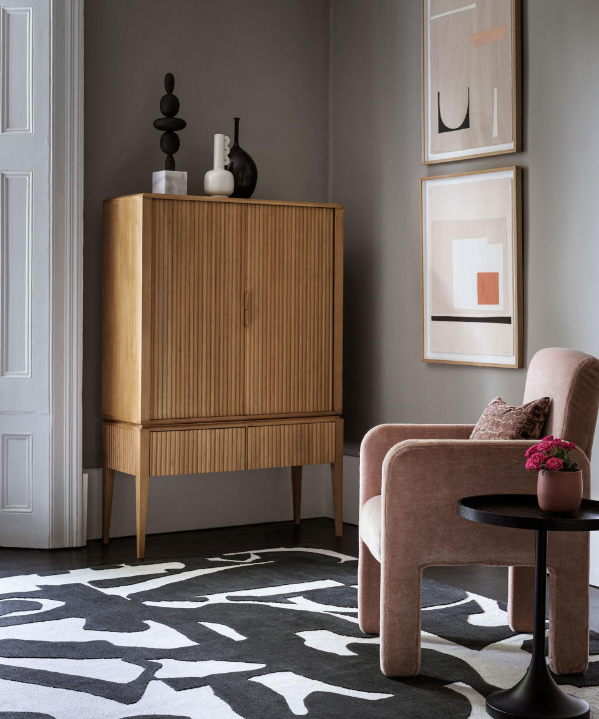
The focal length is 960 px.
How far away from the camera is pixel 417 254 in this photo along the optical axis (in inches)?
182

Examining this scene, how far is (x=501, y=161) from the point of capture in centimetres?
412

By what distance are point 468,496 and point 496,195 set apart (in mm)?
1843

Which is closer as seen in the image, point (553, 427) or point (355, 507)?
point (553, 427)

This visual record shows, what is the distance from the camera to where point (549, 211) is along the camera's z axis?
3.91 metres

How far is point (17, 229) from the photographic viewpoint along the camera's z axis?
168 inches

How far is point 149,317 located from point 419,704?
2.17 m

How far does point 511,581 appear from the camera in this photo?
10.1 feet

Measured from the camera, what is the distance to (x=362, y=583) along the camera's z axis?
3.06m

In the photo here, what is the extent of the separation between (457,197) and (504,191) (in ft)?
0.98

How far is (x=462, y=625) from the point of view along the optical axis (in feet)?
10.3

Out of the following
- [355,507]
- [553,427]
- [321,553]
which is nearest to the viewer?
[553,427]

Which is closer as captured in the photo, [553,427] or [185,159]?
[553,427]

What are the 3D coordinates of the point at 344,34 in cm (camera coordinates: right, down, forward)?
(23, -171, 506)

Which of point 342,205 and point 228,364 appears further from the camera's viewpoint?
point 342,205

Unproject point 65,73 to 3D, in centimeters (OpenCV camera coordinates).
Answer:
(-103, -126, 425)

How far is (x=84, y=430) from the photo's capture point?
4512 mm

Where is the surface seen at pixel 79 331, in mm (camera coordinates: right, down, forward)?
(-987, -125, 4324)

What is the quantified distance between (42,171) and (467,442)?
8.15 feet

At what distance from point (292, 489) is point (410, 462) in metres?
2.34

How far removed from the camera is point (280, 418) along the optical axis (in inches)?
176

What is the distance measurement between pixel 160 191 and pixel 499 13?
5.40 feet

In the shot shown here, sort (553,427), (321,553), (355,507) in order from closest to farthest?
1. (553,427)
2. (321,553)
3. (355,507)
